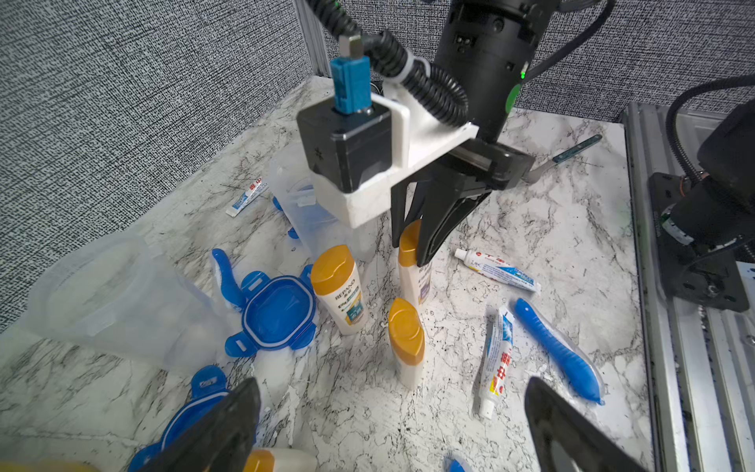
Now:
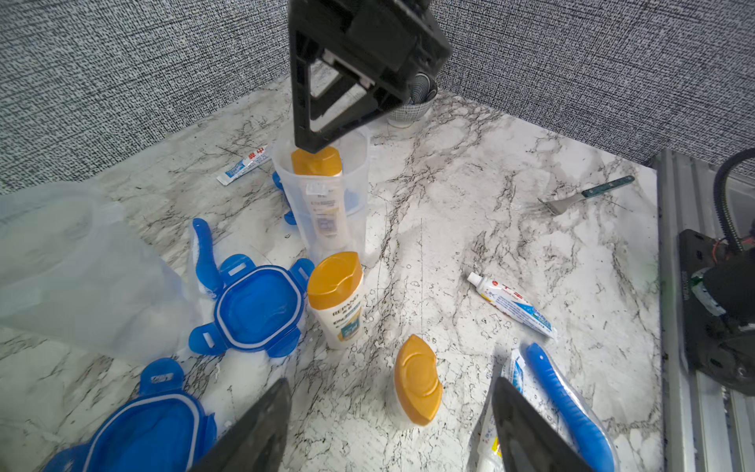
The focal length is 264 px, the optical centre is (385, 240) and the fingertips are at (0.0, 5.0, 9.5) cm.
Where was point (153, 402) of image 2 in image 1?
[204, 401]
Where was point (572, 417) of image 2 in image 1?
[559, 354]
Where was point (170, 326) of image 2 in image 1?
[208, 339]
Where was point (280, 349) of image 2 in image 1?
[300, 342]
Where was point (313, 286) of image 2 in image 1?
[314, 275]
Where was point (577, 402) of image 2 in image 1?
[562, 341]
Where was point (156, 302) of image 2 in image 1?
[195, 320]
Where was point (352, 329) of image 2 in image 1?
[357, 312]
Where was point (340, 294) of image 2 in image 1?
[338, 279]
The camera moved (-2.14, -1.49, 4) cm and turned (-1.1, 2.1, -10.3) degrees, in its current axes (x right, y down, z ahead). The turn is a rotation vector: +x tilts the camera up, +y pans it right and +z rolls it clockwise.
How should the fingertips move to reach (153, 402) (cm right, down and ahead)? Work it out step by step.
In image 1: (204, 401)
Lens distortion: small
With the camera's turn undone = (204, 401) rotated by (1.1, -2.1, 10.3) degrees = (165, 362)
Disparity in y = 362 − 402 = -40 px
Pixels from centre = 362 − 240 = 122 px
Depth = (focal length × move down − pixels from centre × move ahead) ÷ disparity = (264 × (-1.49) − 122 × 4) ÷ (-40) = (-393.36 − 488) ÷ (-40) = -881.36 ÷ (-40) = 22.0 cm
Right of the camera ≈ -19.5 cm
Down from the camera ≈ 12.7 cm
From the fingertips = (right, down, depth) − fingertips = (-19.5, 12.7, 22.0) − (0.0, 5.0, 9.5) = (-19.5, 7.7, 12.5) cm
Is that point where the fingertips would close? no
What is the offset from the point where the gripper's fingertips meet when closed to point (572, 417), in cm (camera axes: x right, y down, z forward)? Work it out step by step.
In image 1: (559, 354)
Lens distortion: small
With the camera's turn undone = (559, 354) rotated by (1.1, -2.1, 10.3) degrees = (522, 373)
Disparity in x = 522 − 572 = -50 px
Pixels from centre = 522 − 385 = 137 px
Depth = (focal length × move right − pixels from centre × move ahead) ÷ disparity = (264 × (-2.14) − 137 × 4) ÷ (-50) = (-564.96 − 548) ÷ (-50) = -1112.96 ÷ (-50) = 22.3 cm
Right of the camera ≈ 15.8 cm
Down from the camera ≈ 14.1 cm
From the fingertips = (right, down, depth) − fingertips = (15.8, 14.1, 22.3) − (0.0, 5.0, 9.5) = (15.8, 9.1, 12.8) cm
Is that point where the fingertips would close? no
